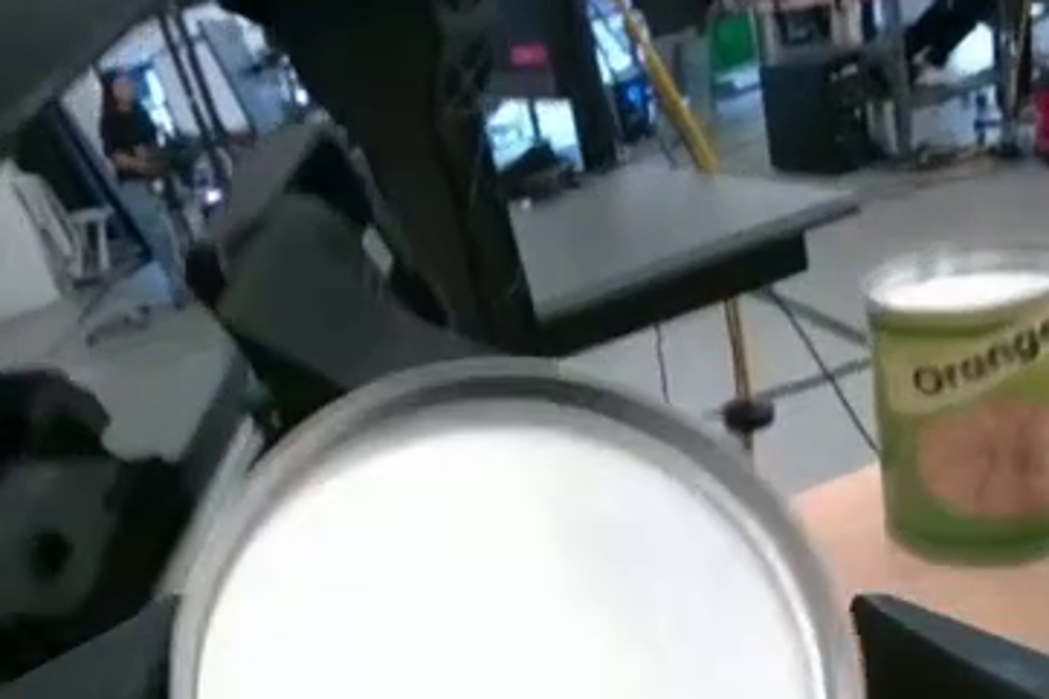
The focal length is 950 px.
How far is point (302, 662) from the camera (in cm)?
9.3
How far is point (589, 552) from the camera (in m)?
0.101
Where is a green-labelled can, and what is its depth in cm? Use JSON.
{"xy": [975, 311], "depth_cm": 29.3}
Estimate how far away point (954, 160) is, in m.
4.307
